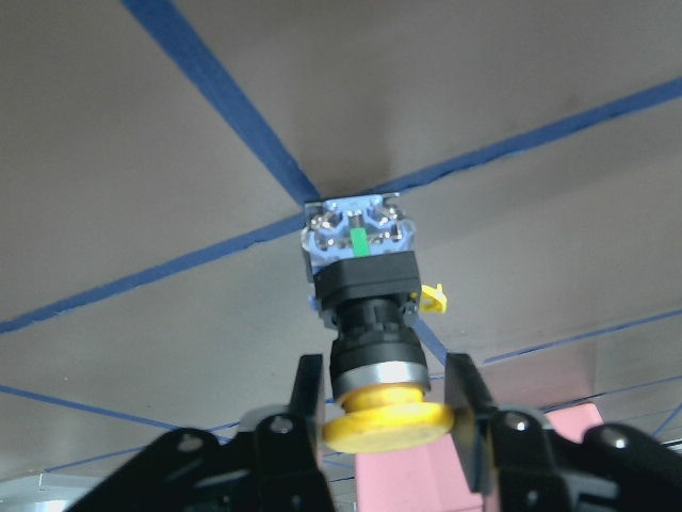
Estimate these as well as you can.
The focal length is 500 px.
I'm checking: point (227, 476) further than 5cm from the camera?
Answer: Yes
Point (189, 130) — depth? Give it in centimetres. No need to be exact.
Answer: About 15cm
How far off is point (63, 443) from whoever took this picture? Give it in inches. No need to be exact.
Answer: About 17in
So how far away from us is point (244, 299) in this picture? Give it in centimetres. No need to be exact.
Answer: About 24cm
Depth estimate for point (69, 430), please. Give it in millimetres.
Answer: About 392mm
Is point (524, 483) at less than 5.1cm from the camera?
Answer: No
